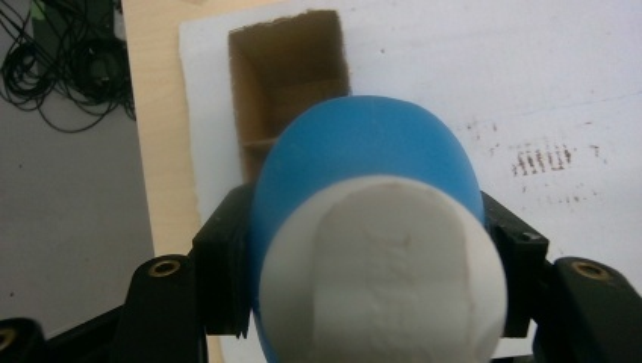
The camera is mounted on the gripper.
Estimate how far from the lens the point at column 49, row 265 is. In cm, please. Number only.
107.8
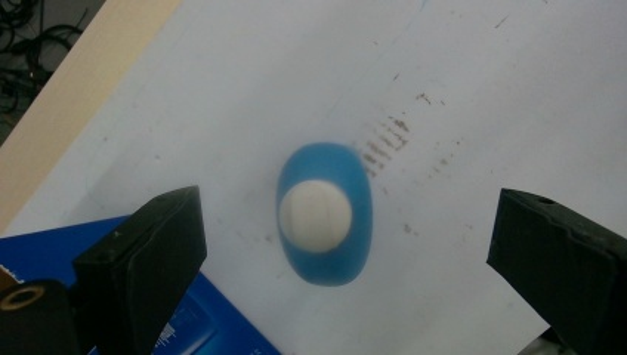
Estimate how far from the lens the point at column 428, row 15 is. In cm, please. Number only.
30.6
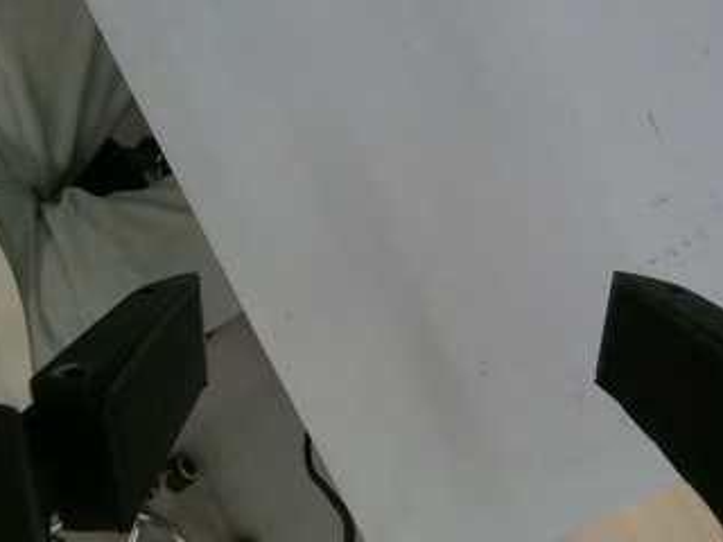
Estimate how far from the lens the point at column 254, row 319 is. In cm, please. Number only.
26.1
